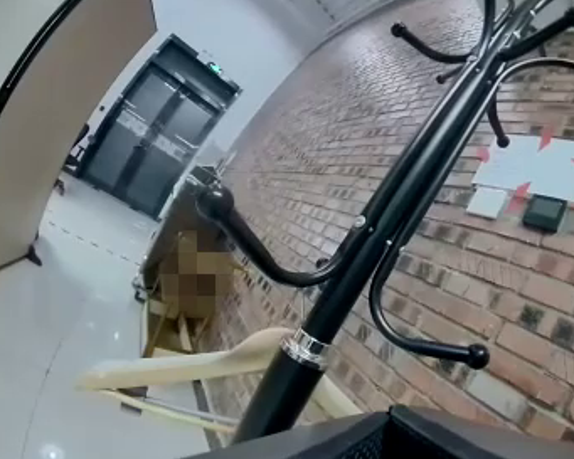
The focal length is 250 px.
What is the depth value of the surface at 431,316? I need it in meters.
0.486 m
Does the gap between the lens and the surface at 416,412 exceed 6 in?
no
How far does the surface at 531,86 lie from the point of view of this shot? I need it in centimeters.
56.4 cm
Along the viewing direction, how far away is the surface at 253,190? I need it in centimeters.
208.1 cm
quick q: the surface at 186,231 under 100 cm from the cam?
no
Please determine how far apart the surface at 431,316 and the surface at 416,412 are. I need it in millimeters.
513 mm
